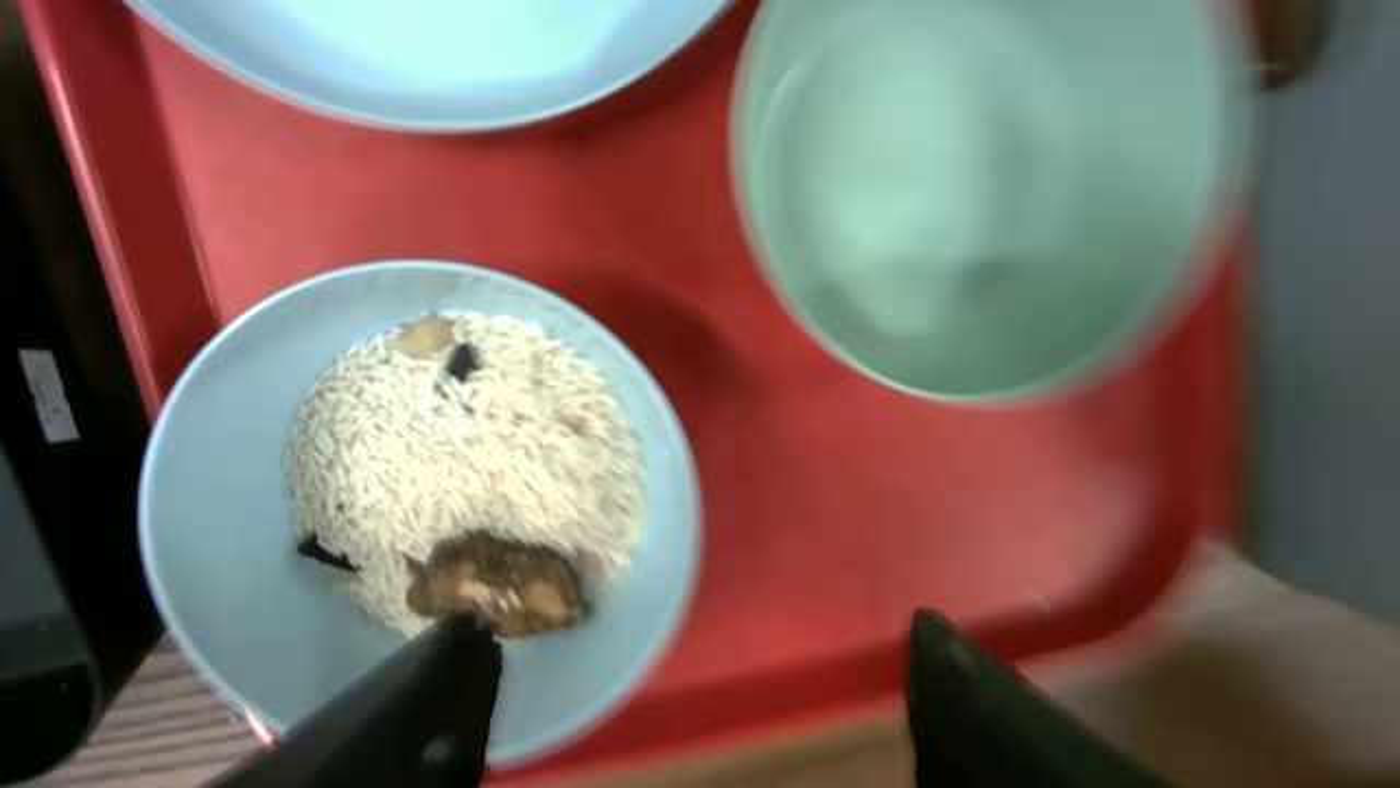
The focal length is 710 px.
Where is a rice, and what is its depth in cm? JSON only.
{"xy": [429, 456], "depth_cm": 19.4}
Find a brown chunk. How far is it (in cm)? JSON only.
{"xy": [493, 578], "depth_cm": 18.4}
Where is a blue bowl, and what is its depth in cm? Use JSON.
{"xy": [278, 638], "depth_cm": 17.4}
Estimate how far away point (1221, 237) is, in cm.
21.3
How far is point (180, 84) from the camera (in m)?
0.176
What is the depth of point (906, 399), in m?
0.217
